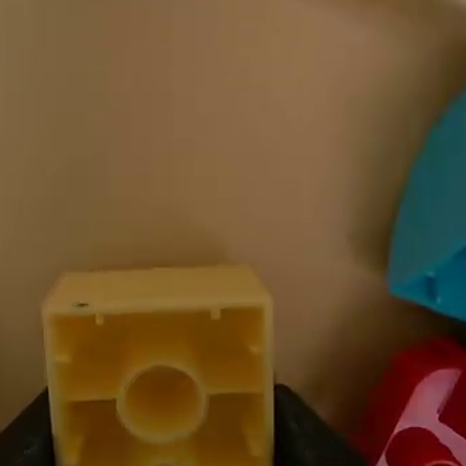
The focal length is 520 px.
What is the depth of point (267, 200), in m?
0.09
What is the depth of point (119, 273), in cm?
9.4
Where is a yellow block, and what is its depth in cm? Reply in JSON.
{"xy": [162, 289], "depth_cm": 8.0}
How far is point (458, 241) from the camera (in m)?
0.08
